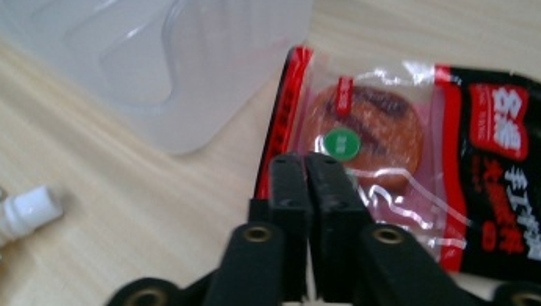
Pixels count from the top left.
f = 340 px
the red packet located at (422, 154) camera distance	0.16 m
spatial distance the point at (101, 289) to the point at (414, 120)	0.17 m
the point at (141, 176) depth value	0.18 m
